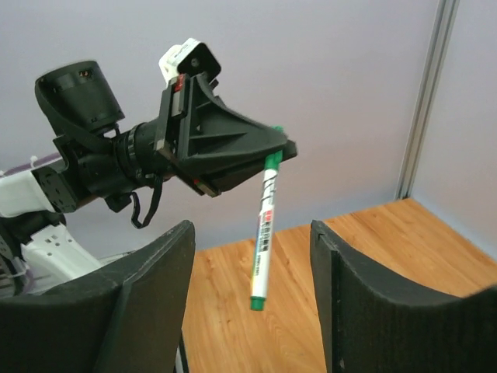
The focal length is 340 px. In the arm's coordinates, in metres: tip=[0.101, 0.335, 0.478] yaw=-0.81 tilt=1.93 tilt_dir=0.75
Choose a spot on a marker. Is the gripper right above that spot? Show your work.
Marker: at (272, 163)
Spot straight below the gripper: below the image
Gap right in the image: about 0.010 m
Gap up in the image: about 0.105 m
Image right, in the arm's axes = (cos(yaw), sin(yaw)) = (cos(-0.81), sin(-0.81)) = (0.689, -0.724)
Image up, in the arm's axes = (-sin(yaw), cos(yaw)) = (0.724, 0.689)
Move = gap right * image right + gap up * image up = 0.010 * (0.689, -0.724) + 0.105 * (0.724, 0.689) = (0.083, 0.065) m
Target = tip + move = (0.101, 0.335) + (0.083, 0.065) = (0.184, 0.400) m
Length of the move = sqrt(0.083^2 + 0.065^2) = 0.105 m
Lined up (within 0.02 m)? 0.105 >= 0.02, so no
